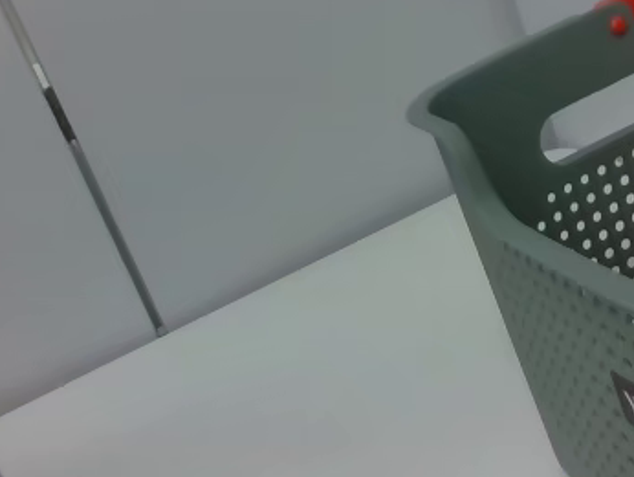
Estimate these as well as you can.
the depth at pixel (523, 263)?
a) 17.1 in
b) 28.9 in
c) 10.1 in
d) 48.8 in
a
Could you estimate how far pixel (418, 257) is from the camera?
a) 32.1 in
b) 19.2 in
a
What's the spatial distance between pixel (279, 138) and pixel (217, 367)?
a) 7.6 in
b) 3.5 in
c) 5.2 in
a
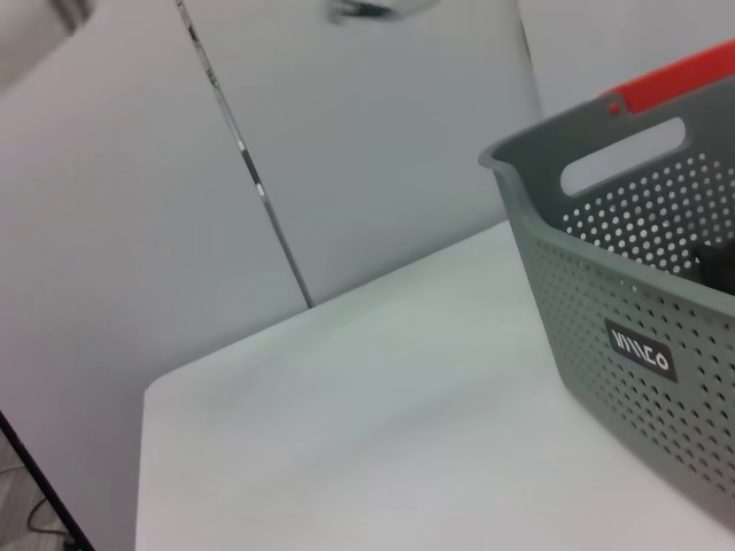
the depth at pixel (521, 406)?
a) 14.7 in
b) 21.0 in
b
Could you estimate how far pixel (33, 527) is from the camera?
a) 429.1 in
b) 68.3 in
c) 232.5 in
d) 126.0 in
b
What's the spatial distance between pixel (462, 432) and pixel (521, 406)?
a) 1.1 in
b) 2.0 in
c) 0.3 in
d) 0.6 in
b
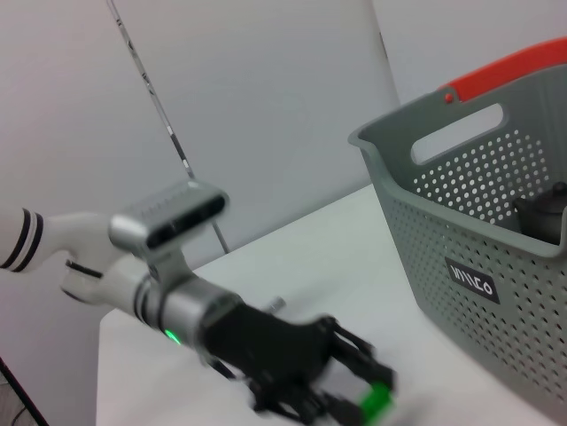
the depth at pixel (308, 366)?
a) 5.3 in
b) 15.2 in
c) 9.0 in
b
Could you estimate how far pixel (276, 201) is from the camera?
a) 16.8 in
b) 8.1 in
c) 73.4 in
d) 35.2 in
d
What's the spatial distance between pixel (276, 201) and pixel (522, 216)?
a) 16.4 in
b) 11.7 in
a
